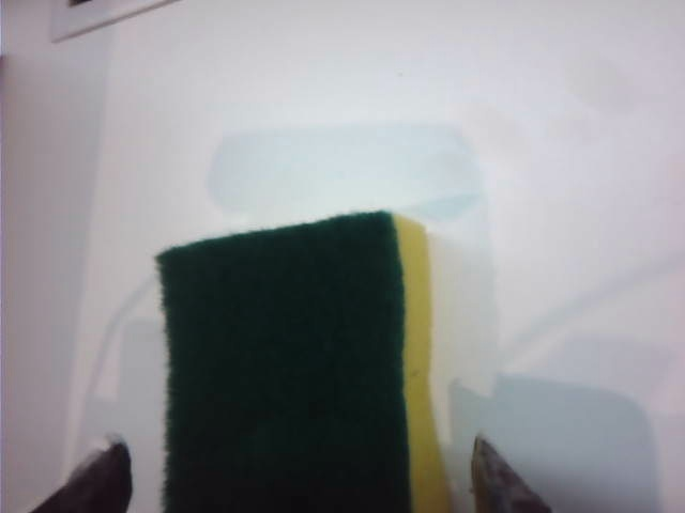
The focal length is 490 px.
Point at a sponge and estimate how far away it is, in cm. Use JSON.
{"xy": [298, 325], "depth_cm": 11.8}
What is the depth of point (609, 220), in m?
0.118
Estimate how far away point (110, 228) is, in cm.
19.1
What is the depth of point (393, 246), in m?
0.111
